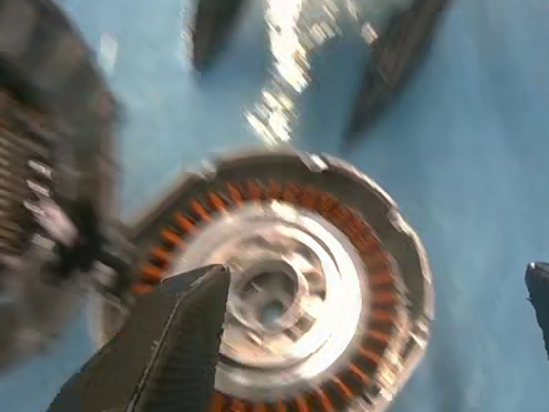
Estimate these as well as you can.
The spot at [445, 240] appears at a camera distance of 0.185 m.
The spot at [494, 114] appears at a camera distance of 0.214 m.
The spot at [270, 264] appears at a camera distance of 0.152 m.
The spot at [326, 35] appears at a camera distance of 0.243 m.
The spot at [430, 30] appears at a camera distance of 0.182 m.
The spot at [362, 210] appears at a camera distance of 0.156 m.
